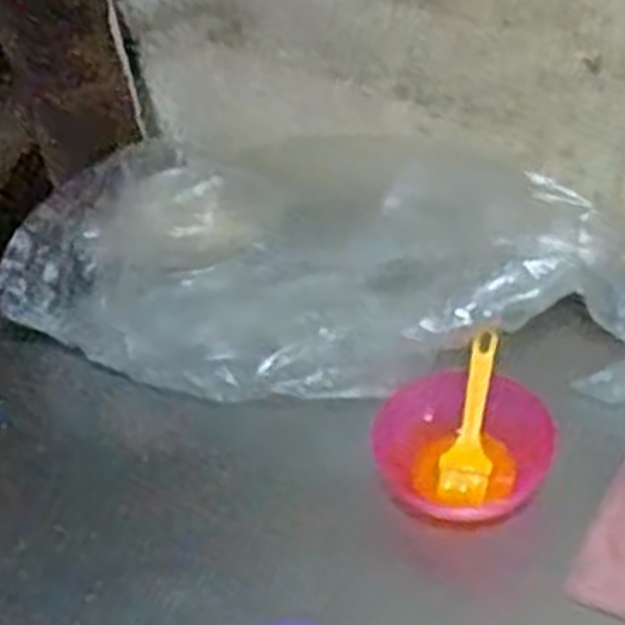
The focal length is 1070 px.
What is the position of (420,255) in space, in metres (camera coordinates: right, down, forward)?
(0.104, -0.054, 1.017)

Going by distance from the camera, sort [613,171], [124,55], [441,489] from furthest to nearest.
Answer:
1. [124,55]
2. [613,171]
3. [441,489]

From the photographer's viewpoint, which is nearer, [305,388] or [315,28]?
[305,388]

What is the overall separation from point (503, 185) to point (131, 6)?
1.484 feet

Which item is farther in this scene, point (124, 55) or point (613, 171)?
point (124, 55)

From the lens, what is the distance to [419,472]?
84.8 centimetres

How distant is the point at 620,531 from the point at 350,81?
1.654ft

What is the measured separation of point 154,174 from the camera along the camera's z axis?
1051 millimetres

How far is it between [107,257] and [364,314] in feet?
0.797

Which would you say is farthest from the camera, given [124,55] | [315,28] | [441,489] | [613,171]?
[124,55]

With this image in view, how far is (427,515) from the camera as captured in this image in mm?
836

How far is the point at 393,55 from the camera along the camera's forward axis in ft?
3.274

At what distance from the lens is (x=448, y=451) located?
847 mm

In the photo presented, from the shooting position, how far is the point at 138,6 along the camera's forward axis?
45.00 inches

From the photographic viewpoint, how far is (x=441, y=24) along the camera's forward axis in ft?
3.097

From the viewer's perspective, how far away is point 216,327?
0.983 m

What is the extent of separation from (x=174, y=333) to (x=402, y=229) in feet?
0.777

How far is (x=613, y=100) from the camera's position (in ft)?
2.916

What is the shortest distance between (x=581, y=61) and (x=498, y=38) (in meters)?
0.075

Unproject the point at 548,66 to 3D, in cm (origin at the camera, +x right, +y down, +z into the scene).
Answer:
(20.1, -21.0, 90.1)

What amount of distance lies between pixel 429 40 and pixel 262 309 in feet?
0.950

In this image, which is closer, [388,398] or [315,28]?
[388,398]

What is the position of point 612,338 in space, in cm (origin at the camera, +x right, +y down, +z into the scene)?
(25.9, 2.2, 90.8)
